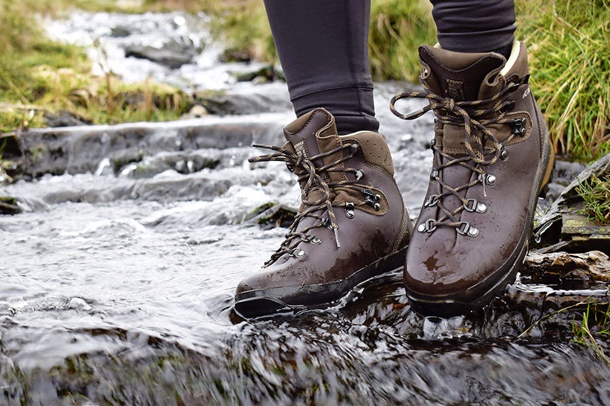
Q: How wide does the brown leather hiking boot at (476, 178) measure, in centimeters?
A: 10.4cm
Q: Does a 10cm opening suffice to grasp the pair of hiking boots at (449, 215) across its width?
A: Nope
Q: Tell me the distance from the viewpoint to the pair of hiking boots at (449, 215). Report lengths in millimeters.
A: 836mm
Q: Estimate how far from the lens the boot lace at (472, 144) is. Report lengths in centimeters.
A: 85.3cm
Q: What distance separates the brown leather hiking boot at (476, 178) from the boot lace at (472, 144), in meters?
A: 0.033m
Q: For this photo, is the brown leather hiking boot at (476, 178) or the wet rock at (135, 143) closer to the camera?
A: The brown leather hiking boot
